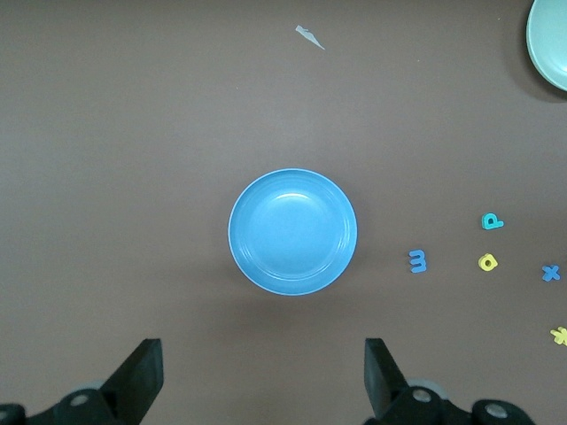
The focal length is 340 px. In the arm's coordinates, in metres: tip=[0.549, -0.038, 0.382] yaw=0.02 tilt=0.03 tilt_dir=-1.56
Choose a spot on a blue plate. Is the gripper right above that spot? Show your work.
Blue plate: pixel (293, 232)
Where the gripper would land: (280, 226)
Error right in the image ≈ 0.022 m
Error up in the image ≈ -0.010 m
Image right, in the arm's axes = (cos(yaw), sin(yaw)) = (cos(0.02), sin(0.02)) = (1.000, 0.020)
Image up, in the arm's axes = (-sin(yaw), cos(yaw)) = (-0.020, 1.000)
Move = error right × image right + error up × image up = 0.022 × (1.000, 0.020) + (-0.010) × (-0.020, 1.000) = (0.022, -0.010) m
New position = tip + move = (0.549, -0.038) + (0.022, -0.010) = (0.571, -0.048) m
Distance to move = √(0.022² + (-0.010)²) = 0.024 m
Lined up (within 0.02 m)? 0.024 ≥ 0.02, so no
